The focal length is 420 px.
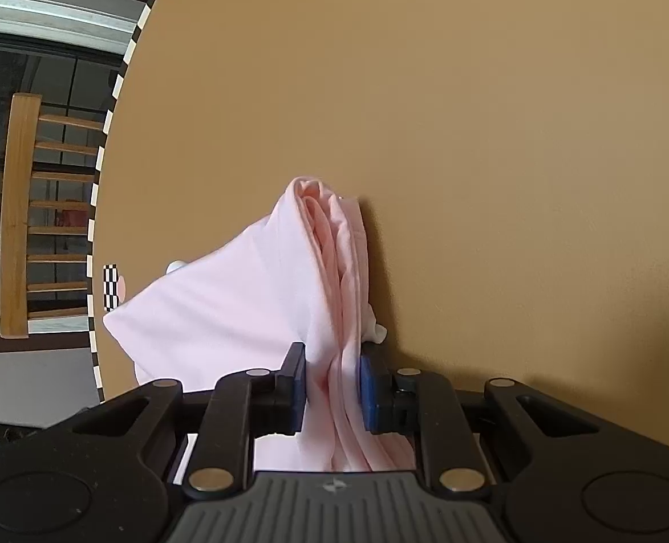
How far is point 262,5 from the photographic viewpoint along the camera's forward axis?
0.242m

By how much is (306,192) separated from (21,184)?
75.1cm

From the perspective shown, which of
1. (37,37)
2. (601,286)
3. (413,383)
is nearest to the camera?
(413,383)

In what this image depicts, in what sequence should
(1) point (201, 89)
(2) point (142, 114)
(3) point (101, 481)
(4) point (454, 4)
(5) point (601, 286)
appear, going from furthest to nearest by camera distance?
1. (2) point (142, 114)
2. (1) point (201, 89)
3. (4) point (454, 4)
4. (5) point (601, 286)
5. (3) point (101, 481)

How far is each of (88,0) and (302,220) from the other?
2259 mm

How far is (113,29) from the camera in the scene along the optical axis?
171.2 cm

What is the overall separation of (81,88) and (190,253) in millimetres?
2188

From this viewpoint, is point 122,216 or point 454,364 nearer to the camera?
point 454,364

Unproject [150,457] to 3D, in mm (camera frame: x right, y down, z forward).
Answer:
(-32, 33, 65)

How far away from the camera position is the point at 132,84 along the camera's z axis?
402mm

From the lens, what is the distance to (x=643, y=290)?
0.358 feet

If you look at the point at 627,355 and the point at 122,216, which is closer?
the point at 627,355

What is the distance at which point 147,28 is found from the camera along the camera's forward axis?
1.284ft

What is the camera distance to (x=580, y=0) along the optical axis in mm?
115

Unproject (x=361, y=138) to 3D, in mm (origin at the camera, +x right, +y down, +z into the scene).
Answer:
(12, -60, 186)

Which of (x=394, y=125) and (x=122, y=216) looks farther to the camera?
(x=122, y=216)

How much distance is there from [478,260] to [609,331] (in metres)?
0.055

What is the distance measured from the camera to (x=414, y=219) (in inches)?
6.63

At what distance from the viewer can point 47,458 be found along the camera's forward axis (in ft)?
0.177

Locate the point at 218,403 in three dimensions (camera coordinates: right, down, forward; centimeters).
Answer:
(-2.3, 2.7, 8.2)

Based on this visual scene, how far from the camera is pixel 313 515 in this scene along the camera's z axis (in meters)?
0.052

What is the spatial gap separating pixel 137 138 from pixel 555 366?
0.397 m

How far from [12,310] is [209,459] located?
79.6 cm
